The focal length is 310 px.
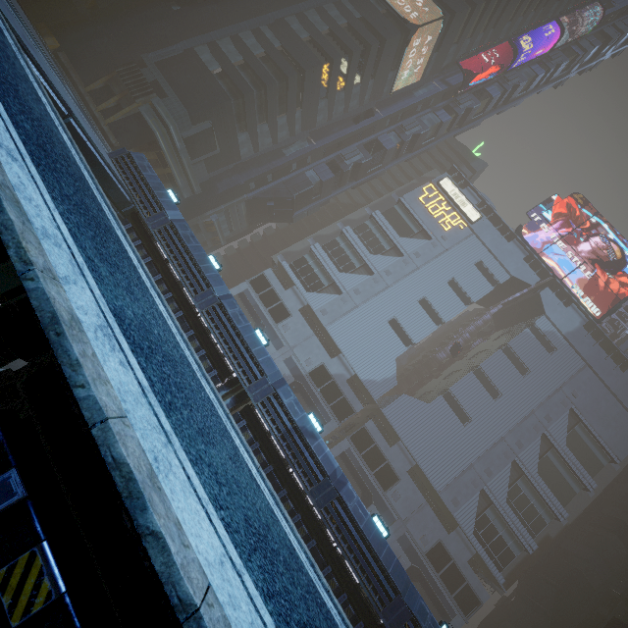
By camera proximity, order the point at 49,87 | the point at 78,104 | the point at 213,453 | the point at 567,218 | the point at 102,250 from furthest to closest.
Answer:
the point at 567,218 > the point at 78,104 > the point at 49,87 > the point at 102,250 > the point at 213,453

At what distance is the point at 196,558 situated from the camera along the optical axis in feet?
6.81

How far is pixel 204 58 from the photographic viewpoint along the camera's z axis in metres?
35.4

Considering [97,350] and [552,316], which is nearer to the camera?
[97,350]

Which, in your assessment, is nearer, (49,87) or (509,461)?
(49,87)

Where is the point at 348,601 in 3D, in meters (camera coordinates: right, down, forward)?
(1.66, 13.70, 14.99)

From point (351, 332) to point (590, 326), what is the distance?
126 ft

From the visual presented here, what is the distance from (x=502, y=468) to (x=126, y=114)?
60.2 m

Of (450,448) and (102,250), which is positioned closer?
(102,250)

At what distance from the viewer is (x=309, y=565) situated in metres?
5.53

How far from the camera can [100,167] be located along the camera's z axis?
16.0 metres

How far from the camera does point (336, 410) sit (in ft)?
137

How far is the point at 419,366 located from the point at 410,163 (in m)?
47.9

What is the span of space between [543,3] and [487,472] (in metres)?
73.1

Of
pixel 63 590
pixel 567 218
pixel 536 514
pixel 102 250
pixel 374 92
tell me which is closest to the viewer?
pixel 63 590

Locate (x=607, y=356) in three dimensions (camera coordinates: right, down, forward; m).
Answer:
(44.49, 6.46, 47.53)

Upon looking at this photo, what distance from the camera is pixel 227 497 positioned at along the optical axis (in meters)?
3.46

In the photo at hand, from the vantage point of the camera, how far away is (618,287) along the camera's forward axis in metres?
51.5

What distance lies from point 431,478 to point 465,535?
23.9ft

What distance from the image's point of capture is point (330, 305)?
151 feet

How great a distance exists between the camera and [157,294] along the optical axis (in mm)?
7078

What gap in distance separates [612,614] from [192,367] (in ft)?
188

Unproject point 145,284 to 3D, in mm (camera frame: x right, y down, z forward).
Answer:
(-3375, -600, 6297)
